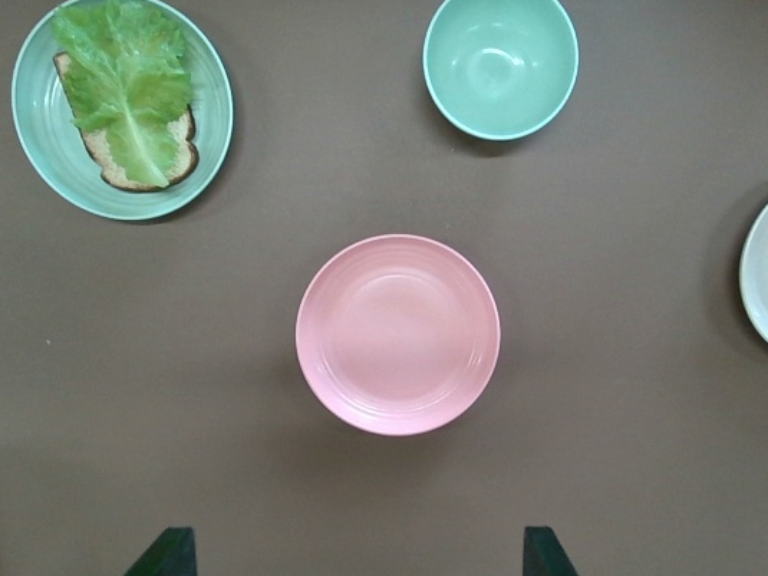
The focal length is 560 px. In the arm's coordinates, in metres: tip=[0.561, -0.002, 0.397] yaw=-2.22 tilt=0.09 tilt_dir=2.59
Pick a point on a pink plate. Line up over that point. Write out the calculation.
Pink plate: at (398, 333)
Going straight down, the gripper lands at: (382, 320)
Offset right in the picture ≈ 0.016 m
Offset up in the picture ≈ -0.014 m
Picture right, in the arm's axes = (cos(yaw), sin(yaw)) = (cos(-2.22), sin(-2.22)) = (-0.605, -0.797)
Picture up, in the arm's axes = (-sin(yaw), cos(yaw)) = (0.797, -0.605)
Move = offset right · picture right + offset up · picture up = 0.016 · (-0.605, -0.797) + (-0.014) · (0.797, -0.605) = (-0.021, -0.004) m
Target = tip + move = (0.561, -0.002) + (-0.021, -0.004) = (0.540, -0.006) m
Distance to move = √((-0.021)² + (-0.004)²) = 0.021 m
Lined up before the move (within 0.02 m)? 0.021 ≥ 0.02, so no
